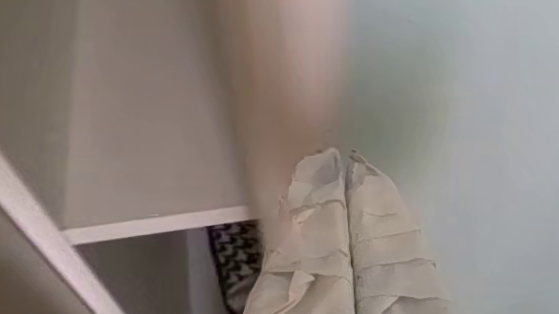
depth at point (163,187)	38 centimetres
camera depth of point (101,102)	40 centimetres
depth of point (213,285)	78 centimetres
